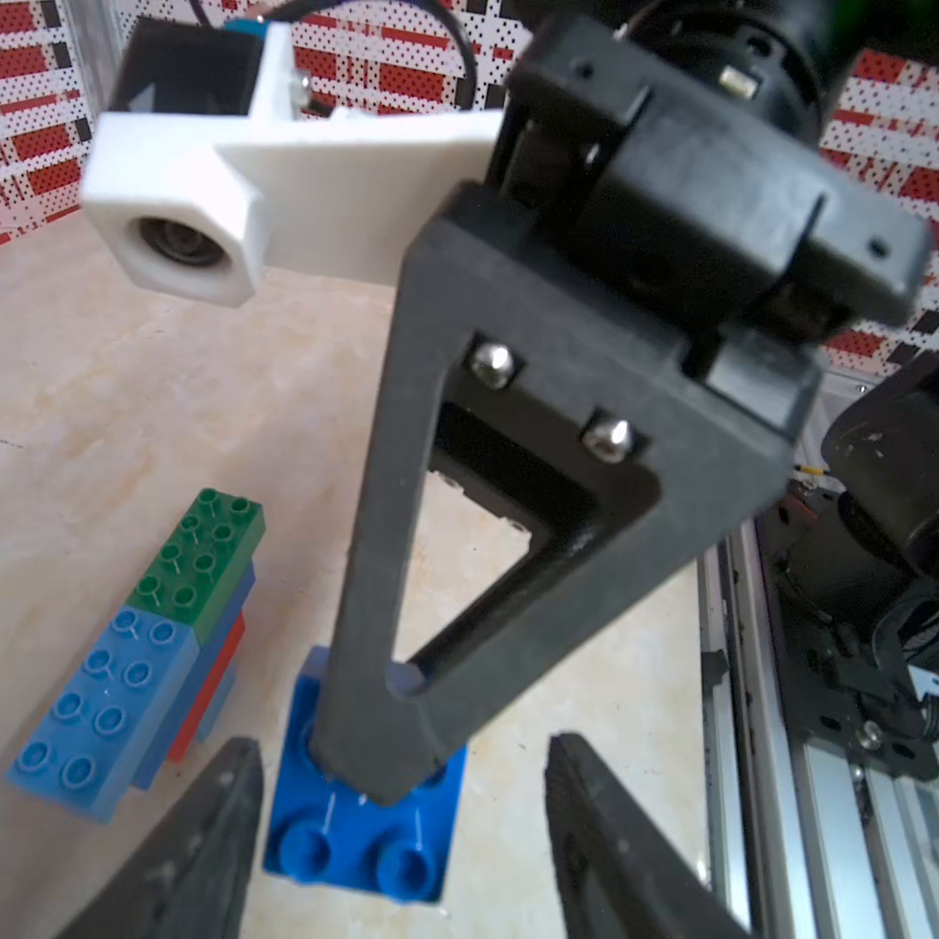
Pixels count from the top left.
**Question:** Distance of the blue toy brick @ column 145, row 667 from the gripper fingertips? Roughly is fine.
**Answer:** about 6 inches

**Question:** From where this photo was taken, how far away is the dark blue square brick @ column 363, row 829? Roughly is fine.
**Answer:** about 4 inches

